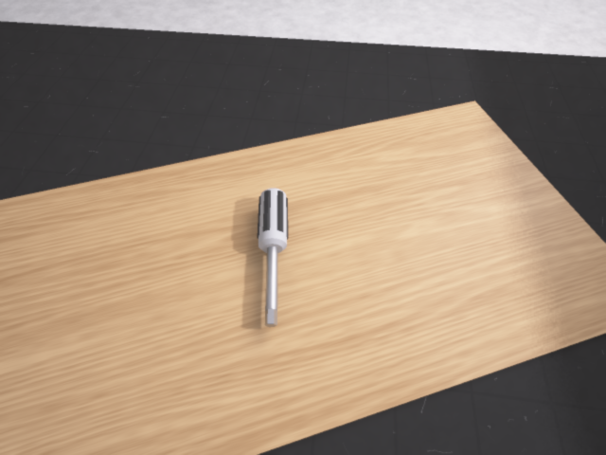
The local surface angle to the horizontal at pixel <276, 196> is 8°.
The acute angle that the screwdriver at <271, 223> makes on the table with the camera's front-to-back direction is 1°.
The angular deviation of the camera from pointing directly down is 33°.
